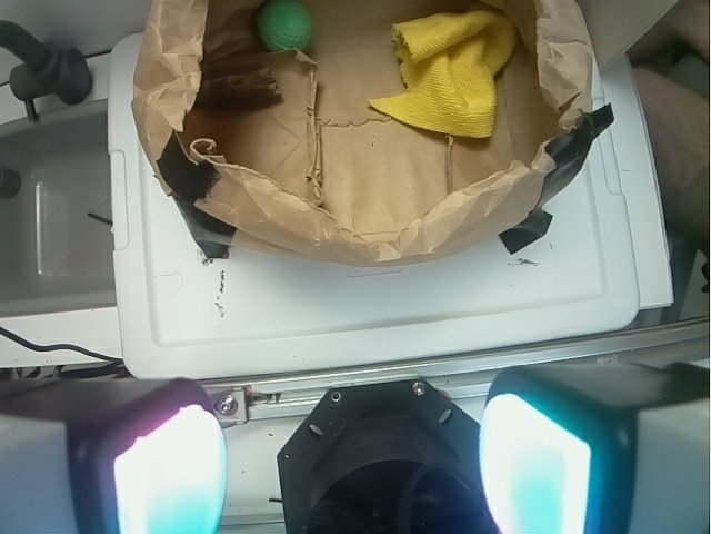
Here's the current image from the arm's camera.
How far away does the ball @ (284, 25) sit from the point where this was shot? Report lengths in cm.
26.0

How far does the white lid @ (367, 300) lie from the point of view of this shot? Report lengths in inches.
10.9

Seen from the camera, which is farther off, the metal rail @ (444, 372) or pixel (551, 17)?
metal rail @ (444, 372)

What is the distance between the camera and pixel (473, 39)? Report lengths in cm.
25.7

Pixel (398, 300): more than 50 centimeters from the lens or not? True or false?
false

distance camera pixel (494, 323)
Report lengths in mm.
272

